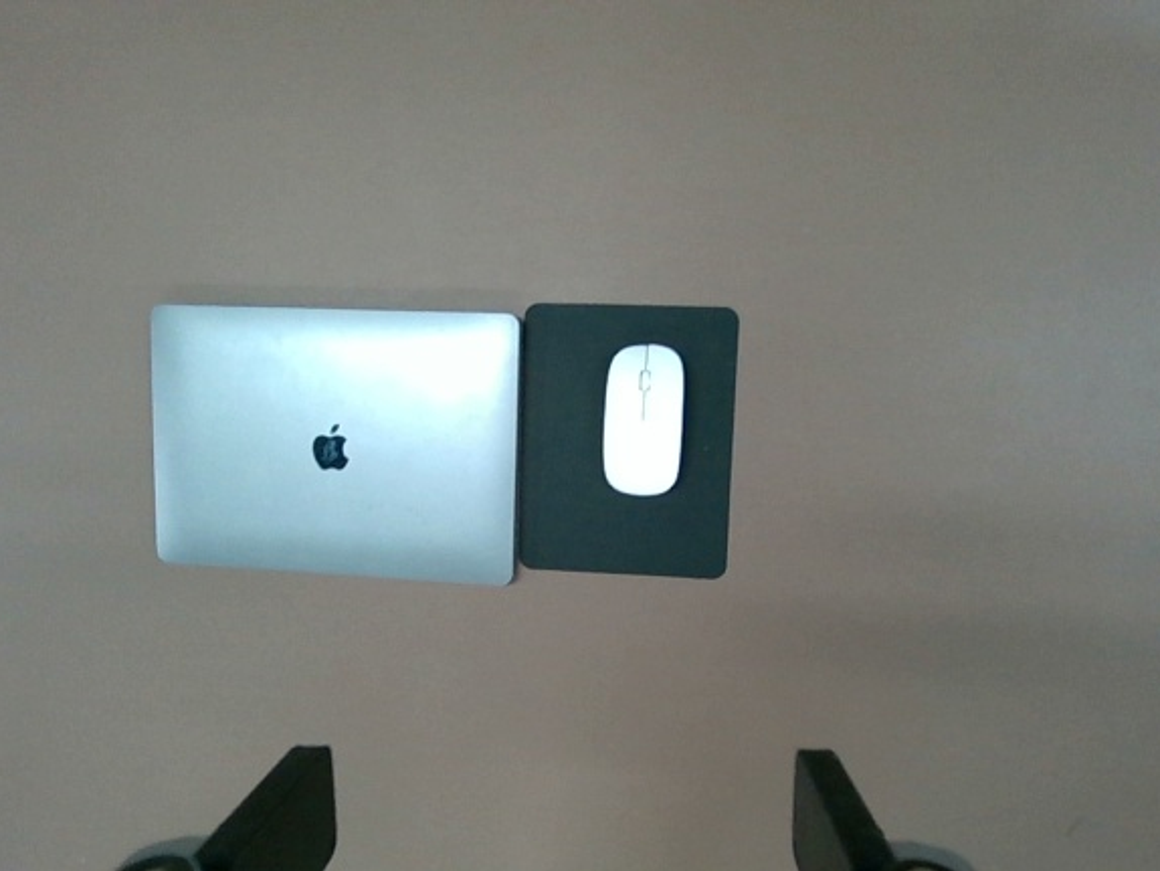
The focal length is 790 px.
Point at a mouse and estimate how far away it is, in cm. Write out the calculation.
Pixel: (643, 378)
Edge pixels: (639, 496), (647, 345)
Size in pixels = √((647 − 639)² + (496 − 345)²) = 151 px
Actual size ≈ 11.4 cm
Distance from the camera = focal length × actual size / size in pixels = 790 × 11.4 / 151 = 59.6 cm
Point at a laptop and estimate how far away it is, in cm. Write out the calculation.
Pixel: (330, 439)
Edge pixels: (155, 440), (517, 449)
Size in pixels = √((517 − 155)² + (449 − 440)²) = 362 px
Actual size ≈ 30.3 cm
Distance from the camera = focal length × actual size / size in pixels = 790 × 30.3 / 362 = 66.1 cm
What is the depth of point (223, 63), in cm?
60.9
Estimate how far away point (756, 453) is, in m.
0.602
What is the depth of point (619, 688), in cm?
63.3
